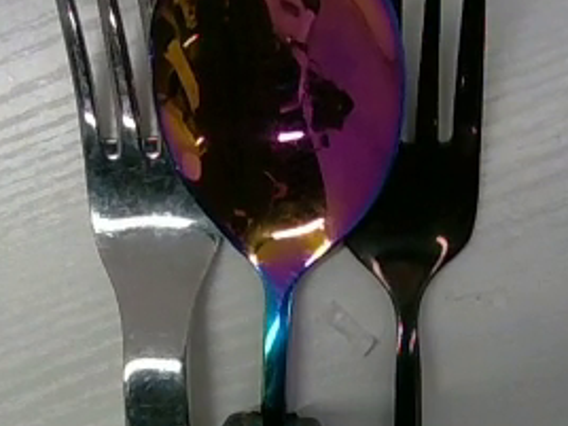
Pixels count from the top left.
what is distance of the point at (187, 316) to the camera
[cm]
14.4 centimetres

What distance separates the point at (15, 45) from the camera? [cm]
14.6 centimetres

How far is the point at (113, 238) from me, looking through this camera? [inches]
5.7 inches

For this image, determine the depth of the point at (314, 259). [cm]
12.7 centimetres

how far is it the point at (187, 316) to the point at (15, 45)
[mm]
55 millimetres

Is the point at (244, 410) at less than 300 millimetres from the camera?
yes

